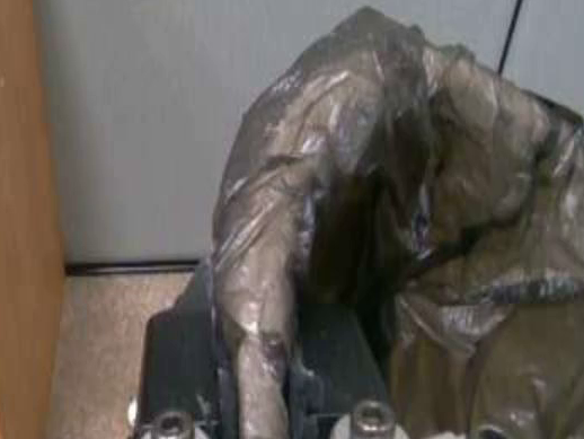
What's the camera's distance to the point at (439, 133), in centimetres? 19.1
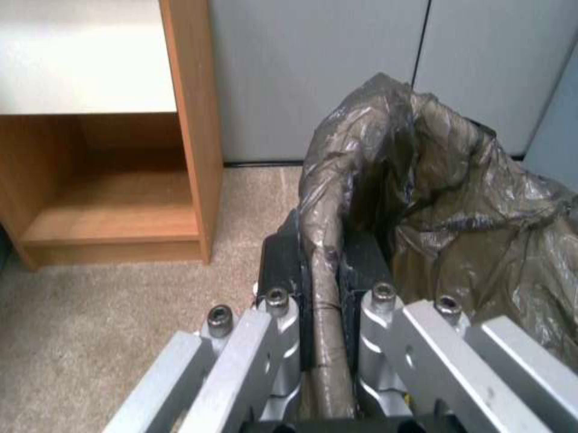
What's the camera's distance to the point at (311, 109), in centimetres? 85.3
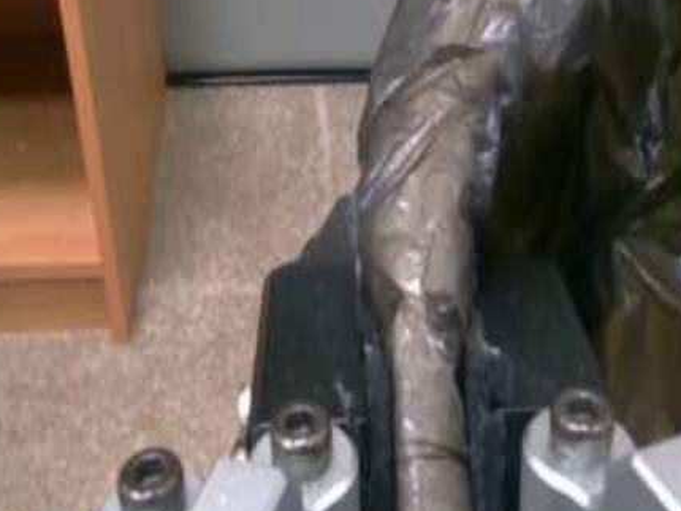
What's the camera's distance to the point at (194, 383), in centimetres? 64.7
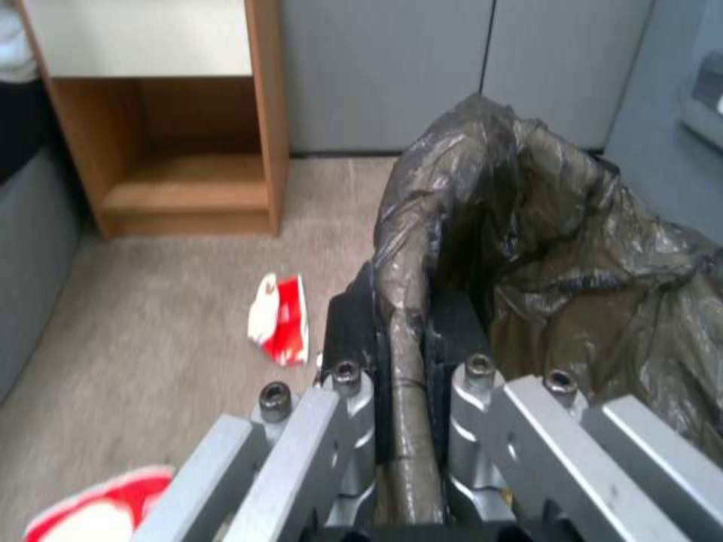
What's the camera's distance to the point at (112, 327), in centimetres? 68.1
